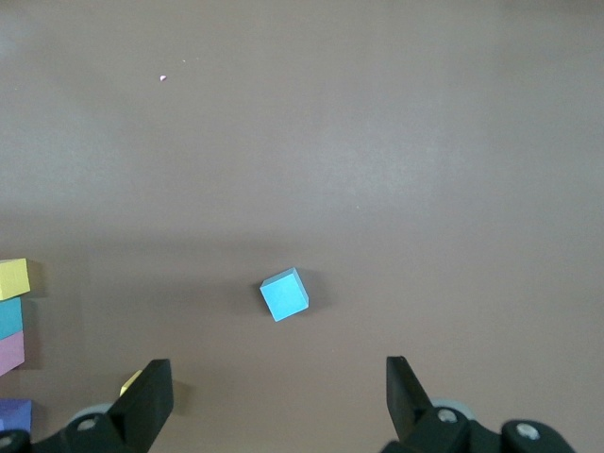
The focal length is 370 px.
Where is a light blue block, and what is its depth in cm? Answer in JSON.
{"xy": [284, 292], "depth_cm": 58.4}
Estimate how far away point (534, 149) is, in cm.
61.6
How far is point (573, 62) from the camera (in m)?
0.60
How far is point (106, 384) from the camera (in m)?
0.66
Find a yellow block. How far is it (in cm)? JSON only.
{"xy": [13, 269], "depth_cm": 61.8}
